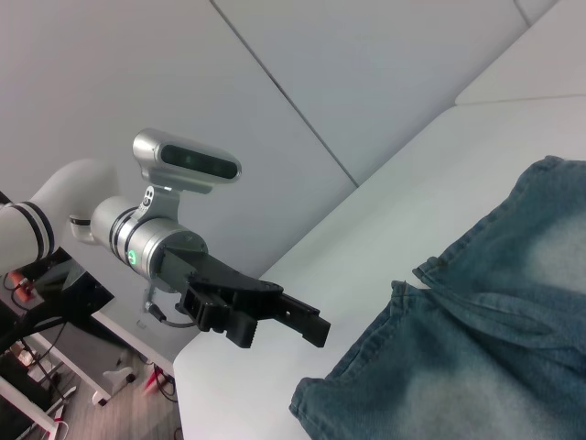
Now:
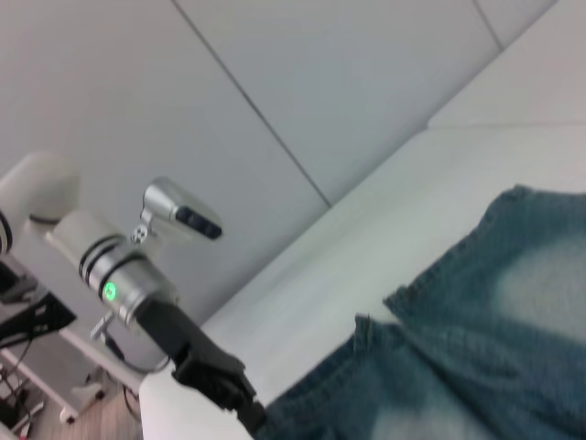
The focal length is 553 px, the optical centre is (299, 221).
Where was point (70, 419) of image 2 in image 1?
[102, 401]
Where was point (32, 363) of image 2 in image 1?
[64, 347]
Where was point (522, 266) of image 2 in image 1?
[554, 233]
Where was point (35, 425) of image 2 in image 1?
[68, 407]
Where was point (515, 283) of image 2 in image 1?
[546, 250]
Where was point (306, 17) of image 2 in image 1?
out of view
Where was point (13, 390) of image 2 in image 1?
[46, 373]
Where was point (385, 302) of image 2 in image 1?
[415, 272]
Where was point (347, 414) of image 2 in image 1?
[382, 377]
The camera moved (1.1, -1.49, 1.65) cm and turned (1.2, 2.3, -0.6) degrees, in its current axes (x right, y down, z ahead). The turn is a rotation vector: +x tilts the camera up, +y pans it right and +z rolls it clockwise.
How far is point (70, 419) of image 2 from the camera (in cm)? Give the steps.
Match in image 1: (102, 401)
Lens distortion: small
Without the rotation = (102, 401) rotated by (-1.2, -2.3, 0.6) degrees = (73, 415)
Parallax in y = 415 − 419 = -4 px, too small to triangulate
Estimated depth ≈ 307.6 cm
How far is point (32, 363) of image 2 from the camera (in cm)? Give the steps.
Match in image 1: (64, 347)
Lens distortion: small
Without the rotation = (64, 347) rotated by (-1.2, -2.3, 0.6) degrees = (35, 359)
Parallax in y = 359 − 363 = -4 px, too small to triangulate
Estimated depth ≈ 307.8 cm
